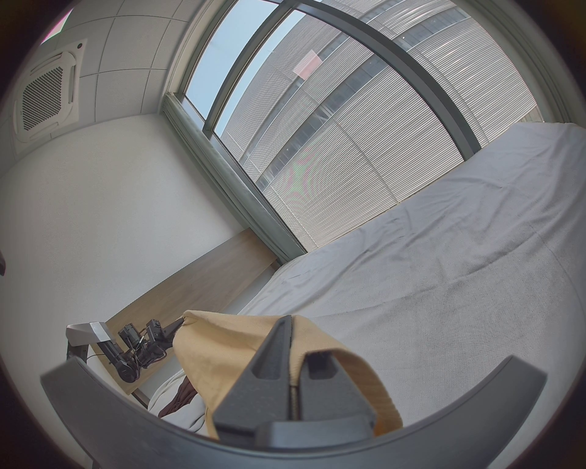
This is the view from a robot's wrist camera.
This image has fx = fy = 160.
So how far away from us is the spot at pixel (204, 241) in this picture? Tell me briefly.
Approximately 119 cm.
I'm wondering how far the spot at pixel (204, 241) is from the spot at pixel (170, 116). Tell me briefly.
Around 167 cm, point to point.
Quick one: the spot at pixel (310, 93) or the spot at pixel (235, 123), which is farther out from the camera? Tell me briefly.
The spot at pixel (235, 123) is more distant.
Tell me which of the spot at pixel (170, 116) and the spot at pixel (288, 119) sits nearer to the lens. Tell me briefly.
The spot at pixel (288, 119) is closest.
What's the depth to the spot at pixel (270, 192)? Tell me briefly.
Maybe 138 cm.
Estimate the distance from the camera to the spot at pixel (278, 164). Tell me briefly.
It's roughly 122 cm from the lens.
